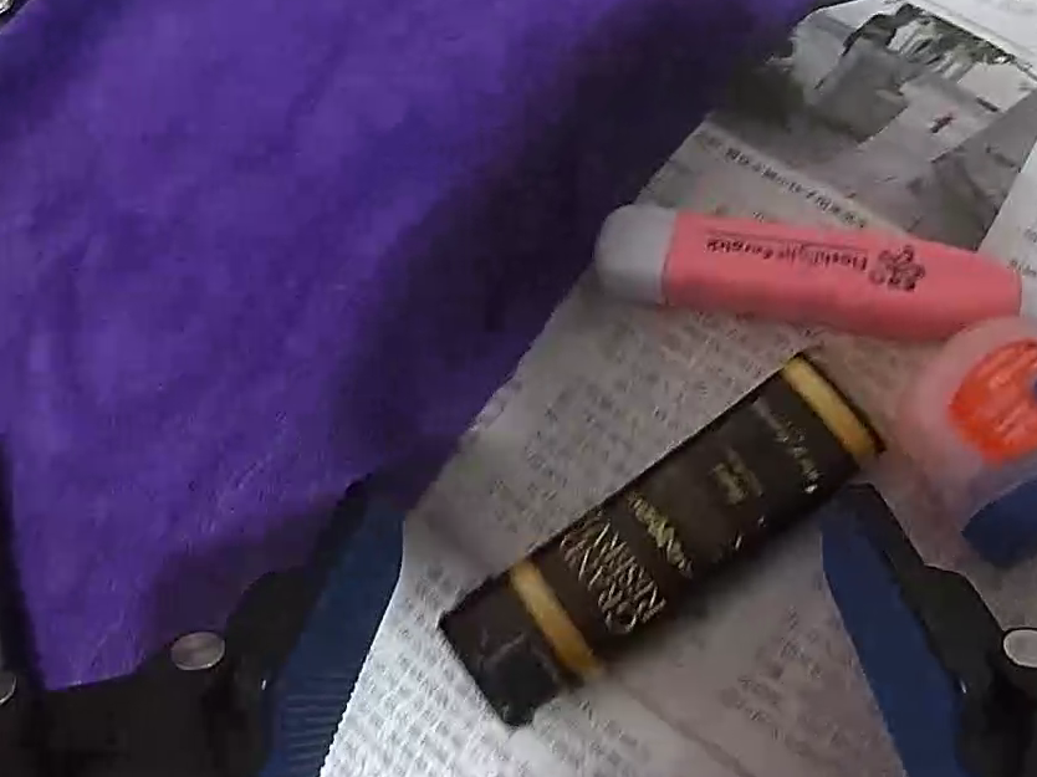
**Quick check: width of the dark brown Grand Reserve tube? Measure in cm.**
2.0 centimetres

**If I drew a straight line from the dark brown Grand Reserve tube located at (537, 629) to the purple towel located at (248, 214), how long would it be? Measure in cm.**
11.7 centimetres

